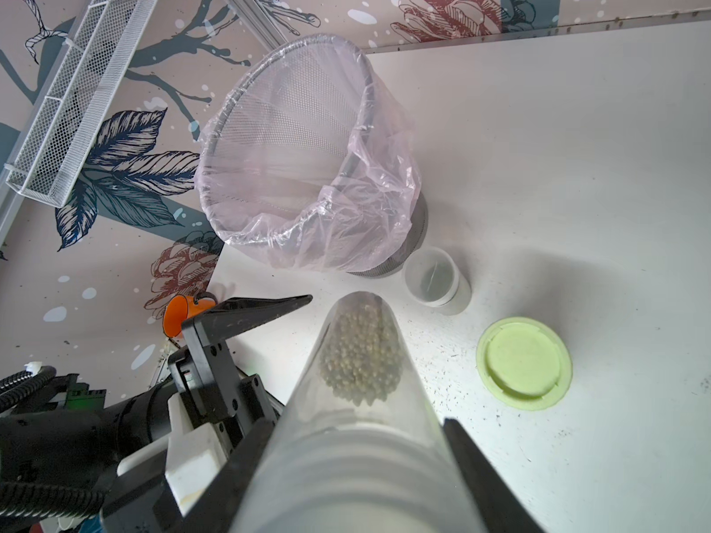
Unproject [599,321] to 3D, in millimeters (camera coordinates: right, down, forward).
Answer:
(298, 63, 368)

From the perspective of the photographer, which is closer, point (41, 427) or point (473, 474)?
point (473, 474)

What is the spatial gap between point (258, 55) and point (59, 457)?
869 mm

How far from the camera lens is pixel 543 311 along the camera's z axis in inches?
15.68

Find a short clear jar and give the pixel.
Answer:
(436, 281)

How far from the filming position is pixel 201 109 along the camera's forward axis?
70.4 centimetres

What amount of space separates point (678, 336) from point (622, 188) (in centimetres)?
17.5

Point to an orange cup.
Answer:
(177, 313)

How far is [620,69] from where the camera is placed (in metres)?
0.419

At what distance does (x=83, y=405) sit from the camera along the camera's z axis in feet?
0.756

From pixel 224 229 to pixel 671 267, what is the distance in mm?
512

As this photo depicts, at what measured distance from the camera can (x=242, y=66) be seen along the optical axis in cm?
75.1

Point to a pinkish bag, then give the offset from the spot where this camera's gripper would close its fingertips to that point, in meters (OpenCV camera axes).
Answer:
(304, 153), offset (-0.080, -0.216, 0.373)

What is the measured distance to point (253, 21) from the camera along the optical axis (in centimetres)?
72.6

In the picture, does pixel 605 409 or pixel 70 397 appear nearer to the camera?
pixel 70 397

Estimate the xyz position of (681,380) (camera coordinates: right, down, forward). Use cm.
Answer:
(35.0, 11.5, 32.4)

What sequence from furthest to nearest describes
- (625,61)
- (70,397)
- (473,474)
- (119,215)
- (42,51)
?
(119,215)
(42,51)
(625,61)
(70,397)
(473,474)

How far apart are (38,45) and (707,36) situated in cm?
97.5

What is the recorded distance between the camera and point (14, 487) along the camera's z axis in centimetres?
15.0

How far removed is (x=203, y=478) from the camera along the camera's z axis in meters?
0.136
